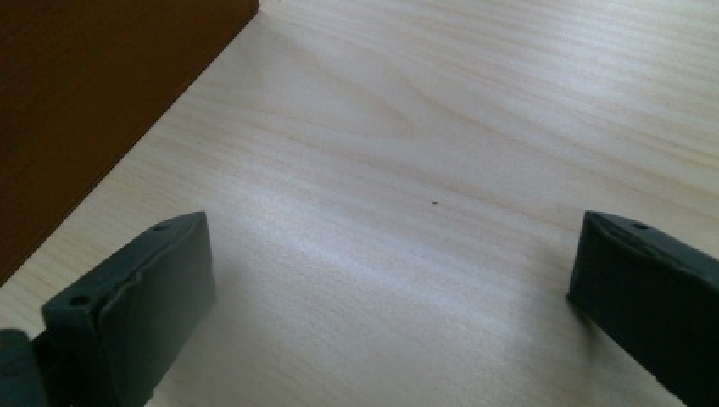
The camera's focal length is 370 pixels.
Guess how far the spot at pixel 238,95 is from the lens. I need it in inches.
5.1 in

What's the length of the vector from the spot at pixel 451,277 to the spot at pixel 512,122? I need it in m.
0.060 m

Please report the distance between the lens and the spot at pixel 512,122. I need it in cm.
12.7 cm

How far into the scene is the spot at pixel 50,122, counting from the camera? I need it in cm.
10.0 cm

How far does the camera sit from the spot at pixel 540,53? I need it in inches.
5.5 in

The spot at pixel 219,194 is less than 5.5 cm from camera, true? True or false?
False

